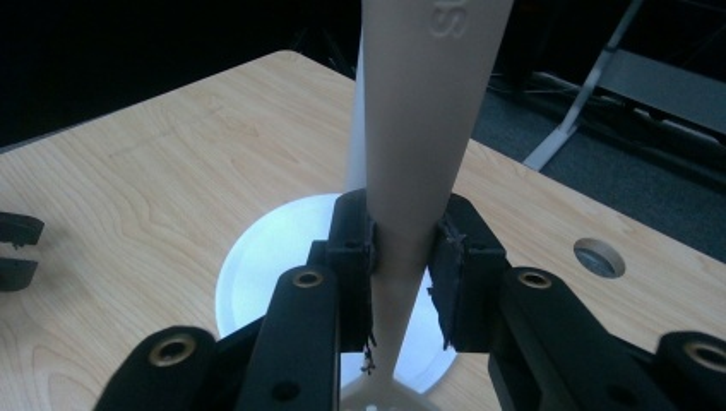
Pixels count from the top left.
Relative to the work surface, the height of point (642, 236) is 0.000 meters.
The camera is 0.284 meters above the work surface.
